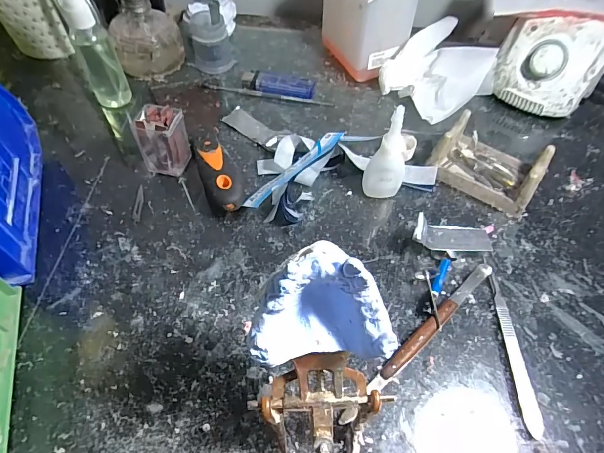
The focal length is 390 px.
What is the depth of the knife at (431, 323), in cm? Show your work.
Opposite edges: (488, 266), (368, 393)
True size across the line of sight: about 13.2 cm
Apparent size = sqrt((488 - 368)^2 + (393 - 266)^2) = 175 px
Distance = focal length * true size / apparent size = 390 * 13.2 / 175 = 29.4 cm
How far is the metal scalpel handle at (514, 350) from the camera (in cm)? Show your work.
Opposite edges: (489, 278), (540, 440)
True size across the line of sight: about 12.5 cm
Apparent size = sqrt((540 - 489)^2 + (440 - 278)^2) = 170 px
Distance = focal length * true size / apparent size = 390 * 12.5 / 170 = 28.7 cm
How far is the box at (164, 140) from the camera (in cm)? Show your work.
Opposite edges: (160, 105), (160, 174)
True size across the line of sight: about 6.3 cm
Apparent size = 174 - 105 = 69 px
Distance = focal length * true size / apparent size = 390 * 6.3 / 69 = 35.6 cm
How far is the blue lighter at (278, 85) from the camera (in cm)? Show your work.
Opposite edges: (242, 78), (315, 90)
True size across the line of sight: about 8.4 cm
Apparent size = sqrt((315 - 242)^2 + (90 - 78)^2) = 74 px
Distance = focal length * true size / apparent size = 390 * 8.4 / 74 = 44.3 cm
